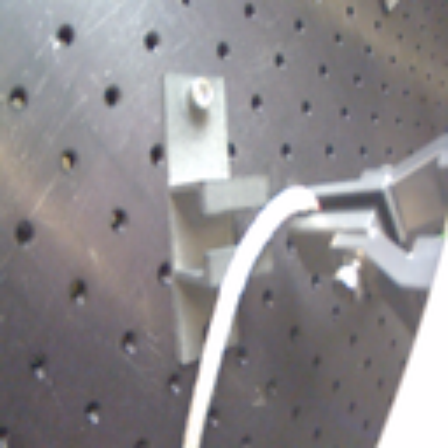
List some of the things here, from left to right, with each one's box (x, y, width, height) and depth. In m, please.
1. gray metal bracket: [164, 74, 106, 290]; 0.117 m
2. metal bolt: [189, 77, 25, 35]; 0.140 m

